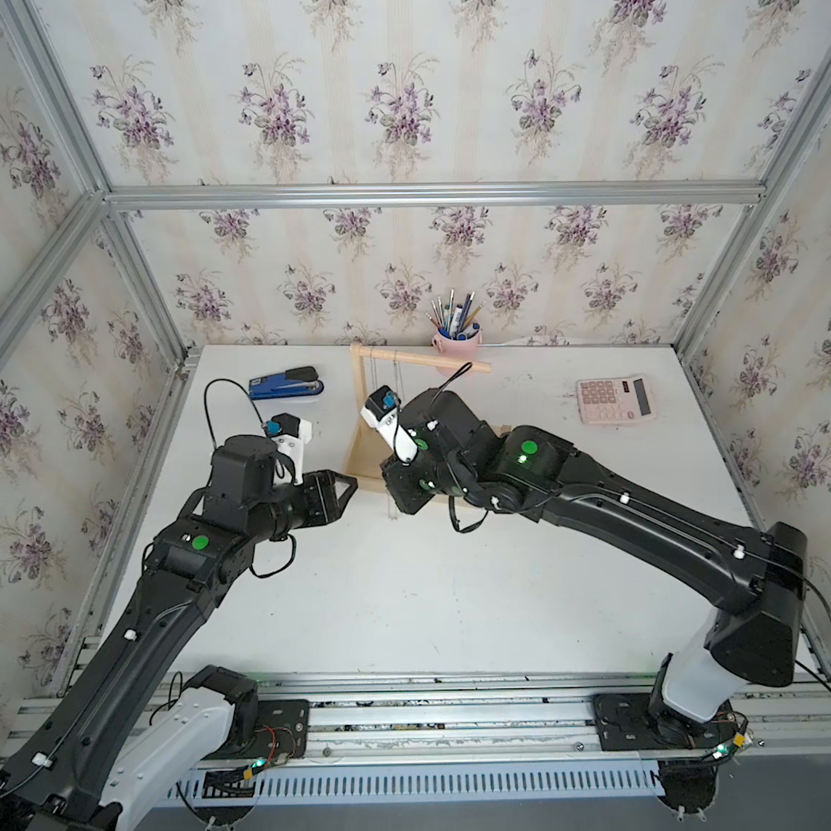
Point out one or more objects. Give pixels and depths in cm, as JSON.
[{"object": "pink calculator", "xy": [602, 402], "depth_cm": 111.6}]
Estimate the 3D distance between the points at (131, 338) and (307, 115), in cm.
56.8
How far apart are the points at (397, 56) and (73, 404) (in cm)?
78.2
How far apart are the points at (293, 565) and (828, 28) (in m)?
1.090
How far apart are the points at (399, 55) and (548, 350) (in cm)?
69.2
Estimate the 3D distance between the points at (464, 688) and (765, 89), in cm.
106.1
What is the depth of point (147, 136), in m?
0.895
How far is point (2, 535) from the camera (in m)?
0.746
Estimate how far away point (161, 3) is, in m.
0.761
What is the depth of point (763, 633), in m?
0.418
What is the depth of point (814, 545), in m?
0.903
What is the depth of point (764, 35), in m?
0.809
